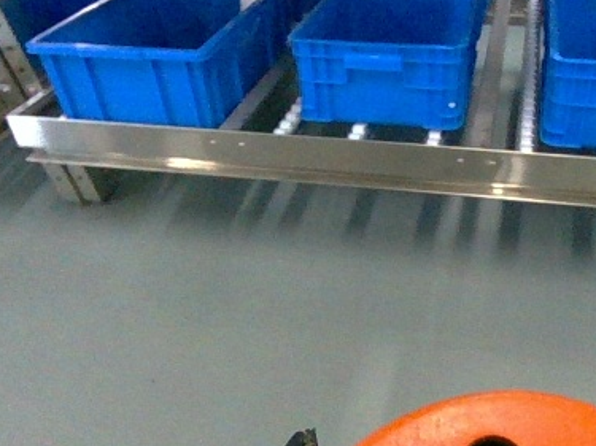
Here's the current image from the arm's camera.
the spot at [409, 49] observed depth = 113 centimetres
the spot at [323, 30] z distance from camera = 136 centimetres
the spot at [116, 149] camera range = 135 centimetres
the spot at [143, 132] camera depth = 130 centimetres
camera-to-spot at [96, 146] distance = 136 centimetres
the spot at [269, 143] depth from viewpoint = 122 centimetres
